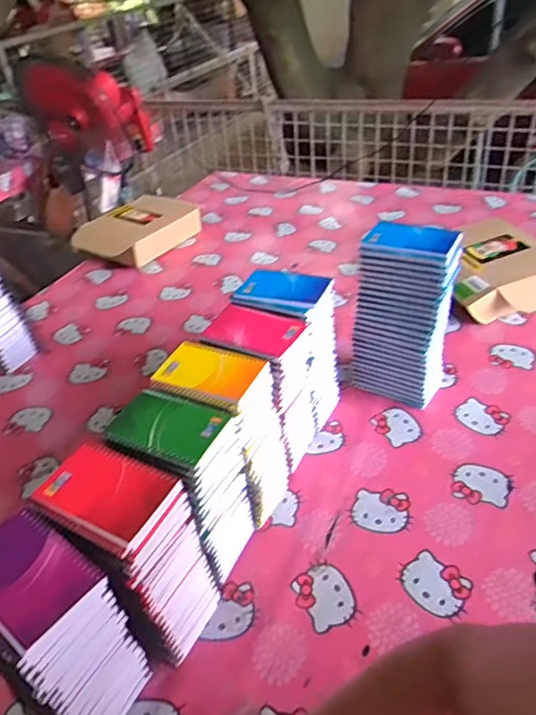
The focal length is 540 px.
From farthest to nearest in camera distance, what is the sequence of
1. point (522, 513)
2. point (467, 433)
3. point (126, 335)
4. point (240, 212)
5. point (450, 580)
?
point (240, 212) > point (126, 335) > point (467, 433) > point (522, 513) > point (450, 580)

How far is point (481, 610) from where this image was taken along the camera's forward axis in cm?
68.2

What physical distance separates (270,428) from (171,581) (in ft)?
0.818

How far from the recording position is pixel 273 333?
748 mm

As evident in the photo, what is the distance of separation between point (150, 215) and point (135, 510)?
1.236 meters

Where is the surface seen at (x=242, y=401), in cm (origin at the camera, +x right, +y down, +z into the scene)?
(-3.1, 5.5, 67.2)

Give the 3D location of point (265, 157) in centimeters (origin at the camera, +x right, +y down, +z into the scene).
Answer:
(-1.1, -76.3, 206.0)

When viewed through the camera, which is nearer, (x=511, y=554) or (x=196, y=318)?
(x=511, y=554)

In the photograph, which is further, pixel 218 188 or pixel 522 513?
pixel 218 188

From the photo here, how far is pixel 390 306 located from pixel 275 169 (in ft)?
4.488

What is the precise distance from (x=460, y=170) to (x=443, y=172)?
0.181ft

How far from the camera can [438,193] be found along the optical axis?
181.6 cm

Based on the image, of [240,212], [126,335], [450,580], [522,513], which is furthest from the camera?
[240,212]

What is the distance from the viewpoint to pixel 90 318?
1309mm

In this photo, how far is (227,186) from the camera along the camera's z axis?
1923 millimetres

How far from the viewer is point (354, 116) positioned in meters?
1.833

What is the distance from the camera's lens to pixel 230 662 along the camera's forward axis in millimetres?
652

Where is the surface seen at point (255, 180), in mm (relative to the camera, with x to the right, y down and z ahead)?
(-46, -655, 2000)

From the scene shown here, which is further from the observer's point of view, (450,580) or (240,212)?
(240,212)

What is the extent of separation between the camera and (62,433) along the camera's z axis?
102.2cm

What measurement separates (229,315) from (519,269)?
775 millimetres

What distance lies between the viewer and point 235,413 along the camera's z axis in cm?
64.7

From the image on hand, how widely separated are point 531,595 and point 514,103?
66.21 inches
